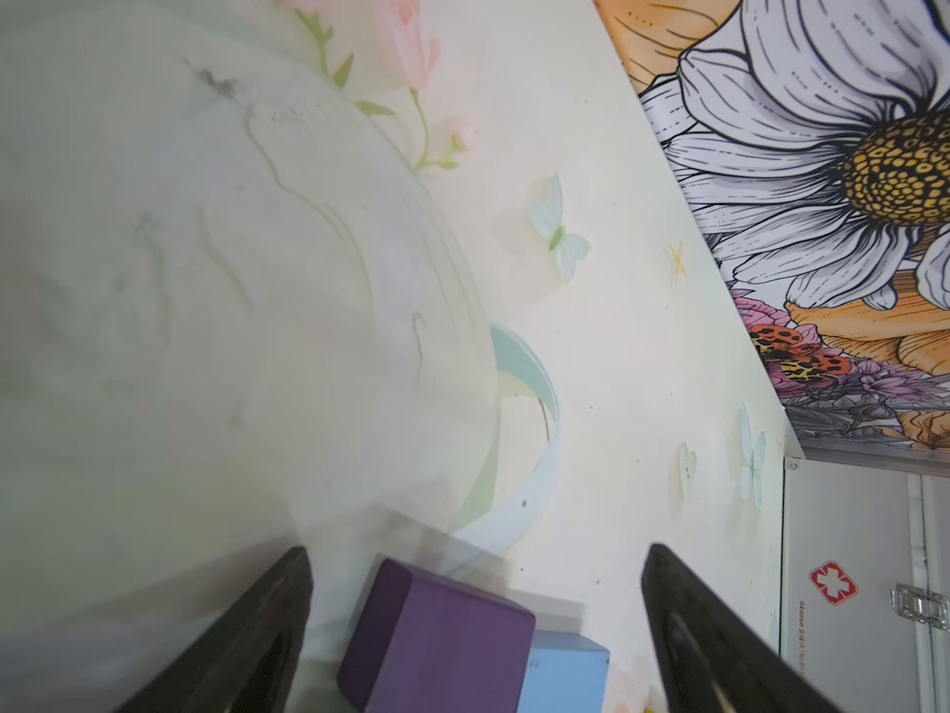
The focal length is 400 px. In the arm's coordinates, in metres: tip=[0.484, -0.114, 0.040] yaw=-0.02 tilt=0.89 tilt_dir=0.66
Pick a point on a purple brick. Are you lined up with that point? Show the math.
Purple brick: pixel (437, 635)
Where the gripper would land if it went straight down: (406, 530)
Error right in the picture ≈ 0.000 m
Error up in the picture ≈ -0.022 m
Picture right, in the arm's axes = (cos(yaw), sin(yaw)) = (cos(-0.02), sin(-0.02)) = (1.000, -0.020)
Picture up, in the arm's axes = (-sin(yaw), cos(yaw)) = (0.020, 1.000)
Move = error right * picture right + error up * picture up = 0.000 * (1.000, -0.020) + (-0.022) * (0.020, 1.000) = (0.000, -0.022) m
Goal = tip + move = (0.484, -0.114) + (0.000, -0.022) = (0.484, -0.136) m
Length of the move = sqrt(0.000^2 + (-0.022)^2) = 0.022 m
Lined up (within 0.02 m)? 0.022 >= 0.02, so no
